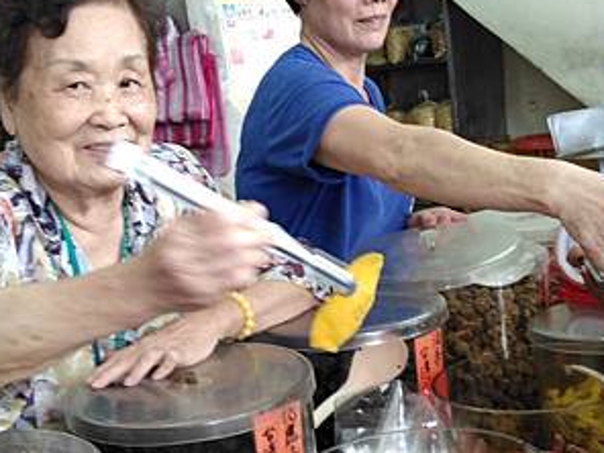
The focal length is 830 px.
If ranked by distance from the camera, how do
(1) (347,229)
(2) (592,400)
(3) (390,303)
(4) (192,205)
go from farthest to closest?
(1) (347,229) → (3) (390,303) → (2) (592,400) → (4) (192,205)

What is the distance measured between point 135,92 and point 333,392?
1.60 feet

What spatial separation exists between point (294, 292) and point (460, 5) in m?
4.12

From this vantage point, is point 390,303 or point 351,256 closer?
point 390,303

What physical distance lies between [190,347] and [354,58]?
2.63 ft

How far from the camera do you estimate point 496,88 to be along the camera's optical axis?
562 cm

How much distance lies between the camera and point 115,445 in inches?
32.6

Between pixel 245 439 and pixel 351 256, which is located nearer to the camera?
pixel 245 439

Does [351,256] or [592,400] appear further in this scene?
[351,256]

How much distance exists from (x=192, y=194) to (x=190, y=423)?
23 centimetres

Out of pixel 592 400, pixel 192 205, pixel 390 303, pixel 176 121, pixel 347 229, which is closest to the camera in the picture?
pixel 192 205

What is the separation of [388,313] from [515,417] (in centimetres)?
23

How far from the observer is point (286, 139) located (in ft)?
4.36

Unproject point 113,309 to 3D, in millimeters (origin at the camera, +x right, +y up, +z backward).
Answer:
(-202, -89, -891)

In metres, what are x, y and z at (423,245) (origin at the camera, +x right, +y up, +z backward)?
(0.20, -0.03, -1.33)

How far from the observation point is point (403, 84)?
590 cm

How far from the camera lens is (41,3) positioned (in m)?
1.12

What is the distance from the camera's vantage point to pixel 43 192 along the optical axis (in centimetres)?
120

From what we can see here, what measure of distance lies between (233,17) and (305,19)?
151 cm

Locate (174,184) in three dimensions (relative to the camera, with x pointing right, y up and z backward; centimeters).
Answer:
(-11, 4, -75)

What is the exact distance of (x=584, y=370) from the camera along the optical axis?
97cm

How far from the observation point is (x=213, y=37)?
299 cm

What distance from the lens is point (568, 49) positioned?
15.3 ft
